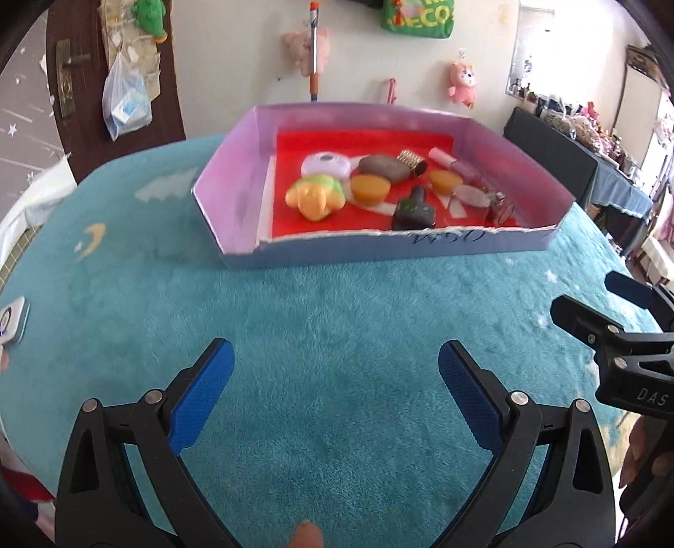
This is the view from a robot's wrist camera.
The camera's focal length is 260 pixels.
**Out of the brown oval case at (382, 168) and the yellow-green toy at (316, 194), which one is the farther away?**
My answer is the brown oval case.

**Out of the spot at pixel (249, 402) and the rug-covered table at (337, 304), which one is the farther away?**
My answer is the rug-covered table at (337, 304).

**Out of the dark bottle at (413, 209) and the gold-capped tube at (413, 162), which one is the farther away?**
My answer is the gold-capped tube.

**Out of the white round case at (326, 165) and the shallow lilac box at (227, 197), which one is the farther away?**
My answer is the white round case.

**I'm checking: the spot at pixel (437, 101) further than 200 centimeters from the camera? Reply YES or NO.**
NO

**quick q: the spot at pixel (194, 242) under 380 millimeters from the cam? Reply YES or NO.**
YES

